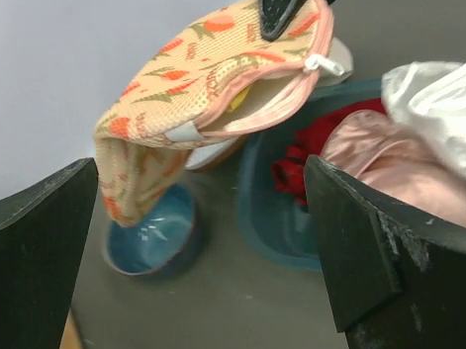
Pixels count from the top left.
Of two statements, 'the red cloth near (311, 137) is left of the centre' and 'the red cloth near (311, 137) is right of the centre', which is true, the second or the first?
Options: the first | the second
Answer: the second
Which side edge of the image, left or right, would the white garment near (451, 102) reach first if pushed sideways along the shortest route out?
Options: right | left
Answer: right
